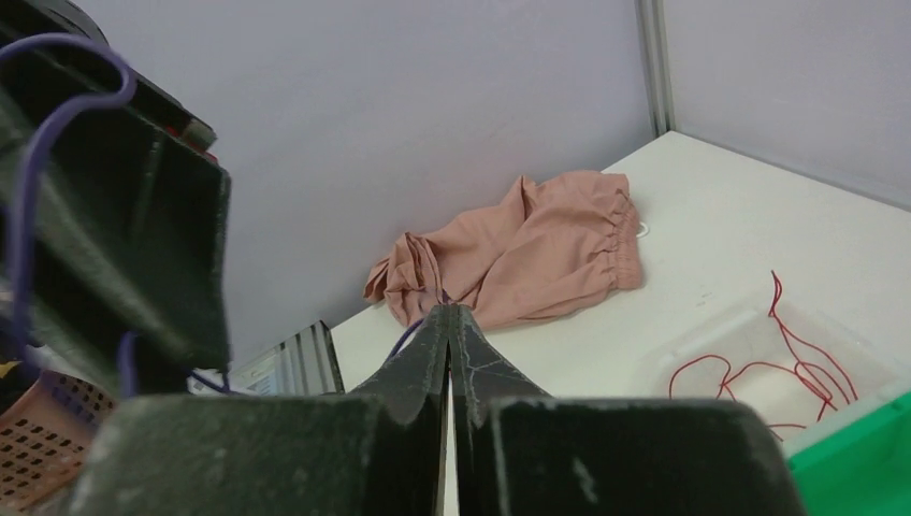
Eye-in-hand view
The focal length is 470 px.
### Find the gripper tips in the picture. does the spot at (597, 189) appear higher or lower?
higher

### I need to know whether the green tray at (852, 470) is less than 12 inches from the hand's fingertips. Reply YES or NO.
NO

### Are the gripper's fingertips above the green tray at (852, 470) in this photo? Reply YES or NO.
YES

